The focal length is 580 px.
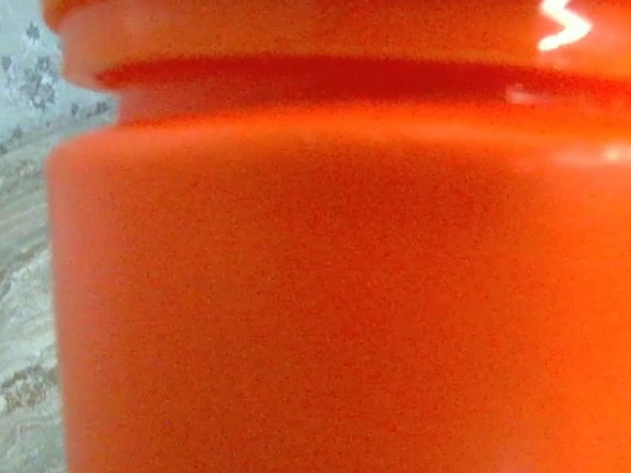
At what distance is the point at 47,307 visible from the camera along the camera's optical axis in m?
0.400

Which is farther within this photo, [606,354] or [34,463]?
[34,463]

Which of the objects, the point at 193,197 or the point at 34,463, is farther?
the point at 34,463

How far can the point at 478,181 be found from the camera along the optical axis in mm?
42

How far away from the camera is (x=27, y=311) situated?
0.394 metres

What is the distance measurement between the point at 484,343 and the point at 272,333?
16 millimetres

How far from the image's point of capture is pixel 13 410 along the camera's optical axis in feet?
1.114

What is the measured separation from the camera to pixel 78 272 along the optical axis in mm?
53

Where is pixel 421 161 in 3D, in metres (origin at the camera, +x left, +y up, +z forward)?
(-0.008, 0.006, 0.042)

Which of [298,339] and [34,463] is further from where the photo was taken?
[34,463]

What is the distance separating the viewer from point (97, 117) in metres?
0.594

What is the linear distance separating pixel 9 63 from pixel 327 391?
0.555 metres

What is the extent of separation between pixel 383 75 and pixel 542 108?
13 millimetres

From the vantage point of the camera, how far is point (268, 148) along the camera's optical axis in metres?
0.044

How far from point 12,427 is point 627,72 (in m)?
0.367

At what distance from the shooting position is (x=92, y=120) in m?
0.591

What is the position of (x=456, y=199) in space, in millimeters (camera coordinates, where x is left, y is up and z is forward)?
(-11, 3, 42)

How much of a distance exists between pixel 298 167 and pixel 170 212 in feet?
0.037

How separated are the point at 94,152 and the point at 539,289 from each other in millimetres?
39

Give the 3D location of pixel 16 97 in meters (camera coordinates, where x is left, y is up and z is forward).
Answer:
(0.257, 0.120, 0.531)

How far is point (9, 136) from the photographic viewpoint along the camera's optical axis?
1.777 feet
